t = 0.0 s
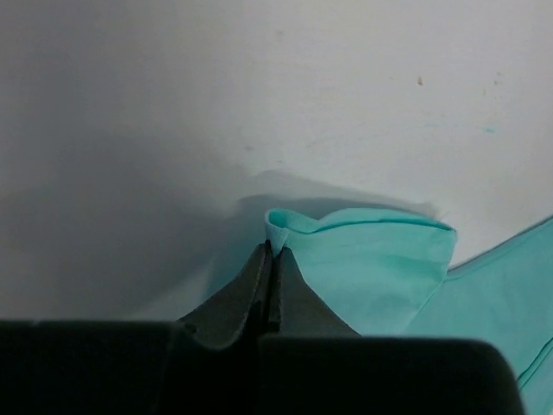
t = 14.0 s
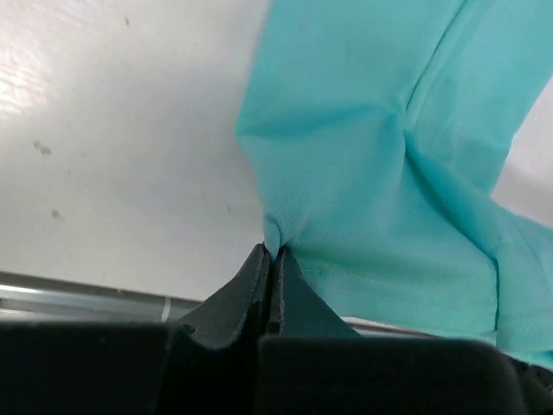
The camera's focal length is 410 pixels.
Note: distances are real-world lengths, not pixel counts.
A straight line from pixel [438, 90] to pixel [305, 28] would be 10.8 cm long.
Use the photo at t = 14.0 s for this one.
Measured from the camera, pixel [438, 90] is 28.3 cm away.
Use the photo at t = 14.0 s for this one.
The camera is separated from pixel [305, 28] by 24.2 cm.
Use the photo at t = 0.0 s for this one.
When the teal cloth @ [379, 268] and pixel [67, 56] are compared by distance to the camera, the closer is pixel [67, 56].
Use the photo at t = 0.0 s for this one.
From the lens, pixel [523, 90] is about 28.0 cm away.
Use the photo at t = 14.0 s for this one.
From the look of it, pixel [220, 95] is 24.8 cm from the camera.
